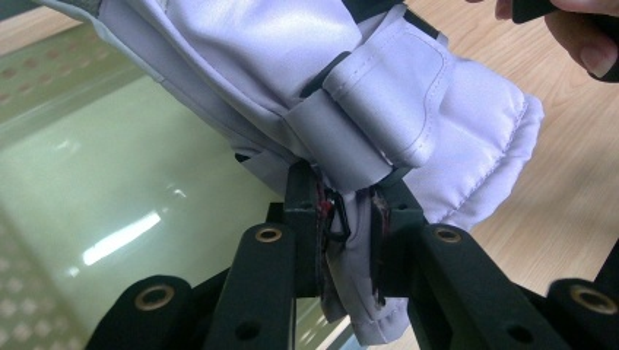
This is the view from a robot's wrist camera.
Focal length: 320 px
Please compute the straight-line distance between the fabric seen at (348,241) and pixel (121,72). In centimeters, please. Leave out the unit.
27.3

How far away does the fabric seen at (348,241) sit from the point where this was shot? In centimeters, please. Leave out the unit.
8.9

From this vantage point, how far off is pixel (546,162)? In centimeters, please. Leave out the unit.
32.1

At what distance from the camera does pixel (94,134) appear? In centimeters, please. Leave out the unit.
24.8

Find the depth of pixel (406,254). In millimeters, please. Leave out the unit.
78

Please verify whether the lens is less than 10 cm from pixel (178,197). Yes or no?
no

